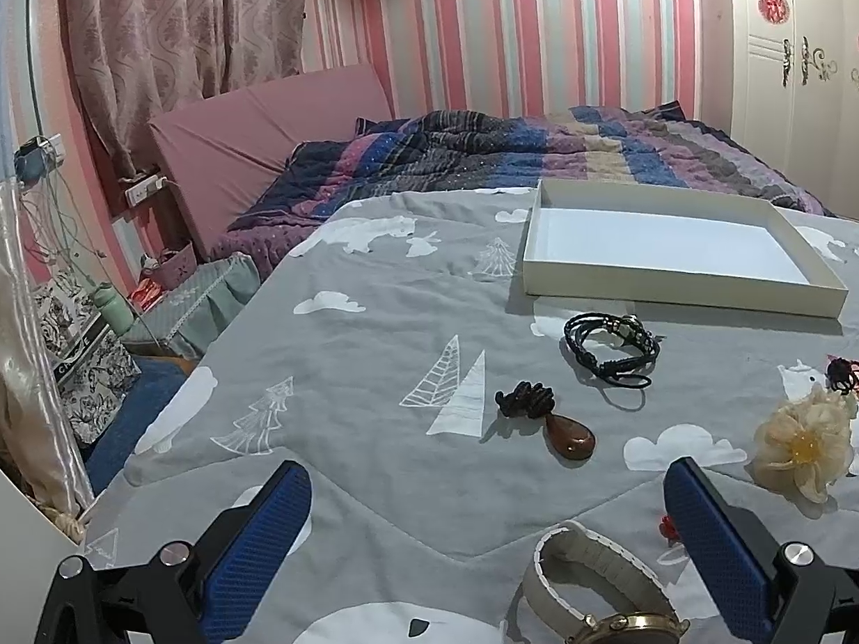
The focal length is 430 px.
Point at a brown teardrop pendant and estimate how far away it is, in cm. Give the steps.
Location: (568, 436)
Edge pixels: (546, 430), (594, 448)
Size in pixels = √((594 − 546)² + (448 − 430)²) = 51 px
True size ≈ 3.2 cm
Depth = focal length × true size ÷ size in pixels = 430 × 3.2 ÷ 51 = 27.0 cm
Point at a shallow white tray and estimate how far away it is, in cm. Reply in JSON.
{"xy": [603, 241], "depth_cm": 46.4}
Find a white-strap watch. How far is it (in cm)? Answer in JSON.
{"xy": [637, 637], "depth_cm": 13.1}
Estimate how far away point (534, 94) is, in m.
2.563
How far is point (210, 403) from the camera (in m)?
0.299
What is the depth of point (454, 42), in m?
2.389
